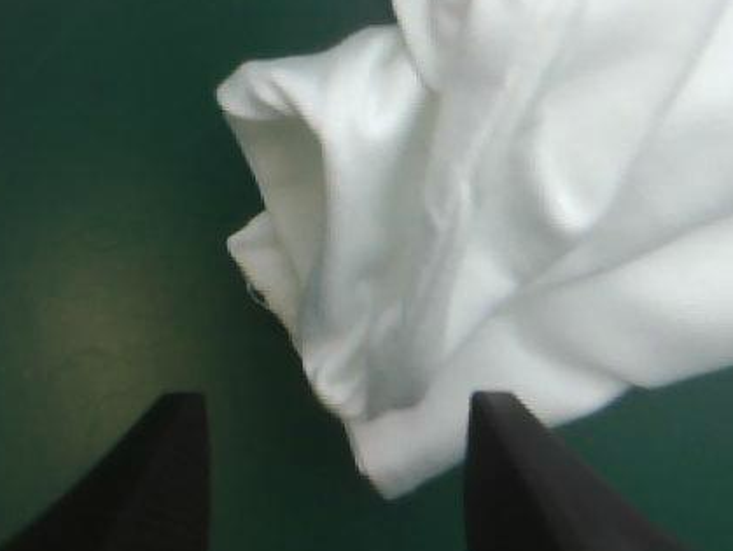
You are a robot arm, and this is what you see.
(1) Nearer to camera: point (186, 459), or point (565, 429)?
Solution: It looks like point (186, 459) is nearer.
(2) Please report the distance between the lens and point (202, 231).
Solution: 20.9 cm.
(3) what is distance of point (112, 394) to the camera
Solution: Roughly 22.0 cm from the viewpoint.
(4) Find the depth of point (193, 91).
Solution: Depth: 20.3 cm.
